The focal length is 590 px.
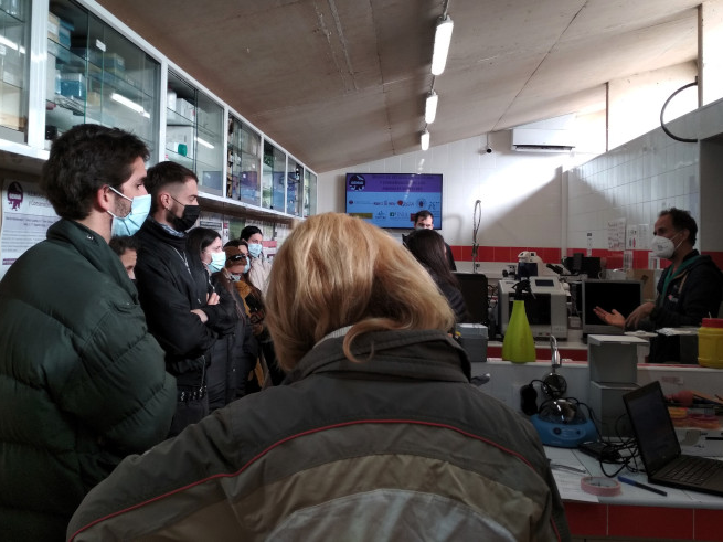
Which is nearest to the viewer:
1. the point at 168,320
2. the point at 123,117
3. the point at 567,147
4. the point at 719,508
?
the point at 719,508

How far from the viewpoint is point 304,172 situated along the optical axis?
7.20m

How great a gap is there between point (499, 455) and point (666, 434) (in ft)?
5.16

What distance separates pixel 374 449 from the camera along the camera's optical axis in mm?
750

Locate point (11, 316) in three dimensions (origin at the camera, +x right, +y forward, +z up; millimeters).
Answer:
(-748, 1237, -97)

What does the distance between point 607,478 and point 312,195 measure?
21.3 feet

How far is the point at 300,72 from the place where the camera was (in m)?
3.99

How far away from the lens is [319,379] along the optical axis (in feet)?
2.66

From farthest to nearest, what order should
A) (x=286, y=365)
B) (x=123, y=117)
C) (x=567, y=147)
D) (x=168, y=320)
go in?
1. (x=567, y=147)
2. (x=123, y=117)
3. (x=168, y=320)
4. (x=286, y=365)

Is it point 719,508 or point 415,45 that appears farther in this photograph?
point 415,45

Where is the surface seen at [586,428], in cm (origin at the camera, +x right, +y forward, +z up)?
(82, 218, -57)

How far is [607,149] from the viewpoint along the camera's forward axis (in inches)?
296

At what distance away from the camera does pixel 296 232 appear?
1.02 metres

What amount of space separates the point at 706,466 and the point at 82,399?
1.90m

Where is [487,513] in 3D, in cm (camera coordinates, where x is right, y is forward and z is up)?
(16, 74, -30)

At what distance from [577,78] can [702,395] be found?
528cm

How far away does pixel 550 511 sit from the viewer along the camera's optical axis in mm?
780

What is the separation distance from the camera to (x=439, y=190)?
868 centimetres

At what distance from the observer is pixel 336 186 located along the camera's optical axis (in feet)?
29.0

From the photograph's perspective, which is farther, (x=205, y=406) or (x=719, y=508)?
(x=205, y=406)

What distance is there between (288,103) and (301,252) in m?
3.89

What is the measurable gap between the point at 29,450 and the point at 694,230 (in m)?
3.77

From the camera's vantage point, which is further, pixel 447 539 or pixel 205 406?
pixel 205 406
